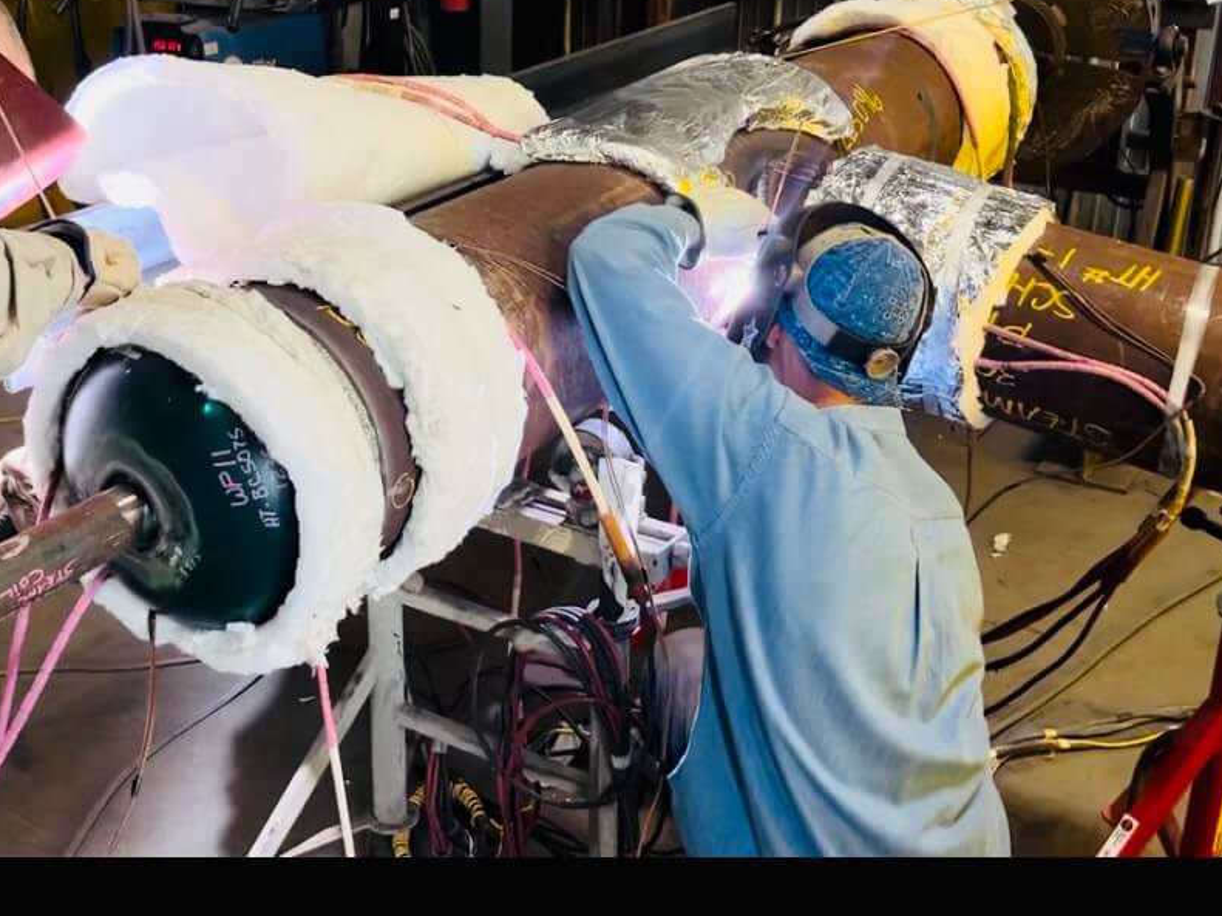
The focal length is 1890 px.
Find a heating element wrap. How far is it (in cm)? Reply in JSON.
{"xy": [692, 119], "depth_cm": 313.9}
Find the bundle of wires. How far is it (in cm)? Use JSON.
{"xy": [1145, 532], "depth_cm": 283.1}
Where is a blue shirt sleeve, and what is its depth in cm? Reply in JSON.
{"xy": [669, 360], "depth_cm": 246.3}
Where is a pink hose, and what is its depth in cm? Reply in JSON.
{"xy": [20, 715], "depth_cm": 209.2}
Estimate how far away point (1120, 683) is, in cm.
426.1
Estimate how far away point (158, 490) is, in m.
2.158
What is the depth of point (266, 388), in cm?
213.4
